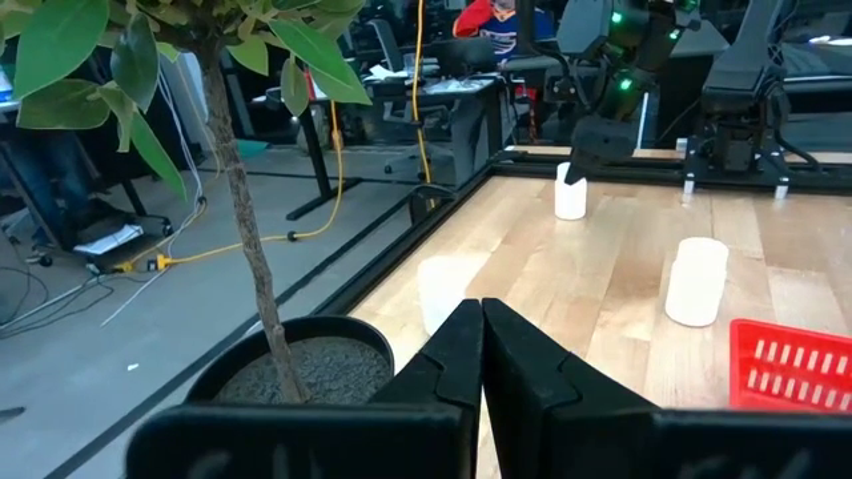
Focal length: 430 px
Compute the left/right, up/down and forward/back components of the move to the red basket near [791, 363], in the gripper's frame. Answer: right: 22.9 cm, down: 11.6 cm and forward: 14.3 cm
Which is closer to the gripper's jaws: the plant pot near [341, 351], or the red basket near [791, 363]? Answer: the plant pot
